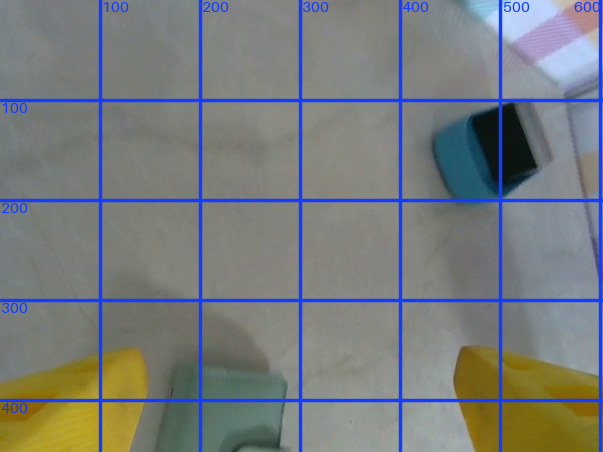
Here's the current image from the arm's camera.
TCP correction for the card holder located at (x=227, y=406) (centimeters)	left 4; down 12
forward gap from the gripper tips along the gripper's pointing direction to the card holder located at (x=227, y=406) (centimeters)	8
